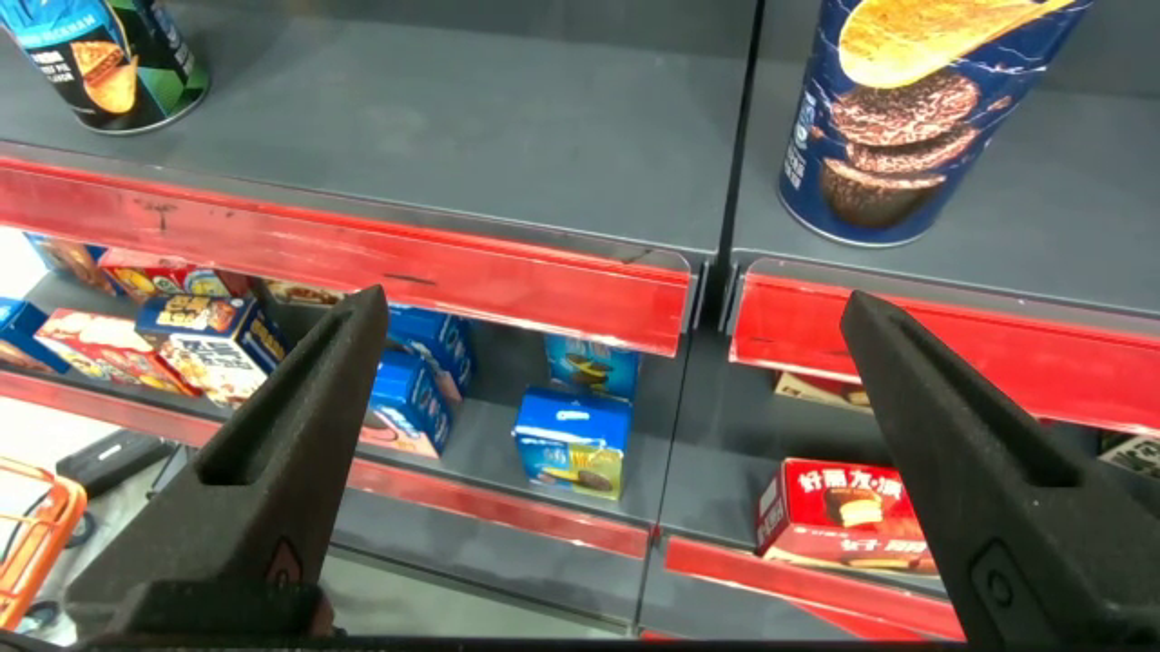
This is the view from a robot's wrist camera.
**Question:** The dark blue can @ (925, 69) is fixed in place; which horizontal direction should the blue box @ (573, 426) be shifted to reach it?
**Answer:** right

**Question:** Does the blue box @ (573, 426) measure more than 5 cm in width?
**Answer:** yes

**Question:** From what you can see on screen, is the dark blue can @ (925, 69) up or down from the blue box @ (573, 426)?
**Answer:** up

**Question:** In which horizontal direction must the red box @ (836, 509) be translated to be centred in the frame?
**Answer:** left

